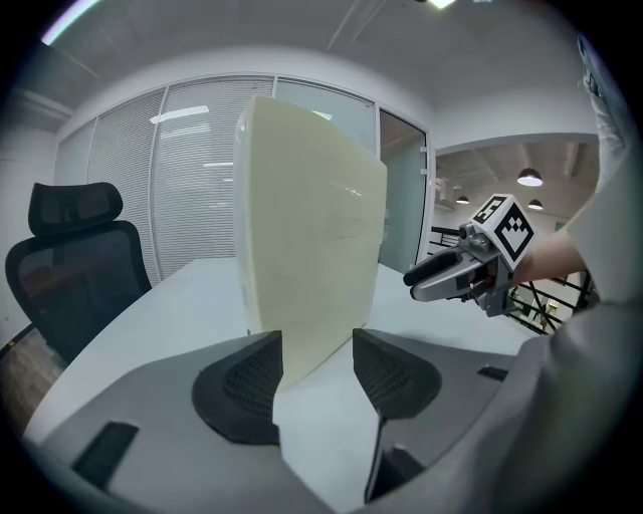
Is the camera more than 300 millimetres away from the surface at [292, 236]? Answer: No
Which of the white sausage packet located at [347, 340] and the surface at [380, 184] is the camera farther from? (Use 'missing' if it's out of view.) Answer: missing
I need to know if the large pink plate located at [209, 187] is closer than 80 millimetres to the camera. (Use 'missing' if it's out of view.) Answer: missing
Does the case located at [310, 230] fall at a range of less than 80 millimetres from the camera? (Use 'missing' if it's out of view.) Answer: No
